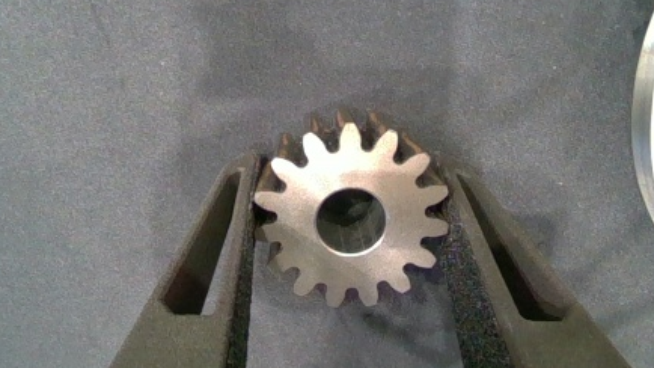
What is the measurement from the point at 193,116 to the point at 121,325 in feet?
0.220

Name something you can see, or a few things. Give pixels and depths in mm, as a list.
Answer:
- smaller gear (351,220): 127 mm

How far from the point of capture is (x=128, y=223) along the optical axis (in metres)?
0.132

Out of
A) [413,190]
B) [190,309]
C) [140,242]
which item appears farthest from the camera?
[140,242]

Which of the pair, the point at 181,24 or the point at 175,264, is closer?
the point at 175,264

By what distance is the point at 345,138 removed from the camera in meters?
0.106

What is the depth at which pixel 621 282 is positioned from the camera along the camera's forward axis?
0.467 feet

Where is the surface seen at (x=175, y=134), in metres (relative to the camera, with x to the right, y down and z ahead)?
(-0.039, -0.013, 0.125)

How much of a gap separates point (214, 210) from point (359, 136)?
0.114 feet

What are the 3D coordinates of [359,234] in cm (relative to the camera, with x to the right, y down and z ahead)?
(0.8, 1.2, 12.1)

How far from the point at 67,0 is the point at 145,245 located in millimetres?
66

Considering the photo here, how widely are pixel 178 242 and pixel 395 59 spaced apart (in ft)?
0.248

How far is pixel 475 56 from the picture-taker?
0.122m

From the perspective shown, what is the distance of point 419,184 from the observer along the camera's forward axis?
0.111 m

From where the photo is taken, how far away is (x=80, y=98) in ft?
0.399

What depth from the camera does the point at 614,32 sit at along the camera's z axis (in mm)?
122

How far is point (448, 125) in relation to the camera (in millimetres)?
127

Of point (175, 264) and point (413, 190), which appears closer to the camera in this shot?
point (175, 264)
